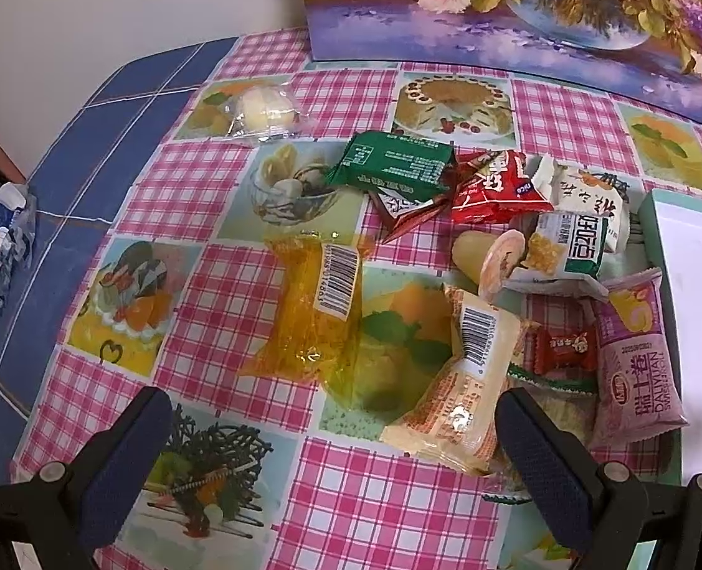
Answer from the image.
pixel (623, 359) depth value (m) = 0.18
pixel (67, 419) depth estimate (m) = 0.24
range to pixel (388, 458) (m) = 0.21
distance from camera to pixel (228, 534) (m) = 0.19
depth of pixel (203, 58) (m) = 0.48
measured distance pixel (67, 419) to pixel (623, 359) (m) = 0.41
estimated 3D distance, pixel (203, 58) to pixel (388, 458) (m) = 0.58
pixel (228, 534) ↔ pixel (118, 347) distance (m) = 0.17
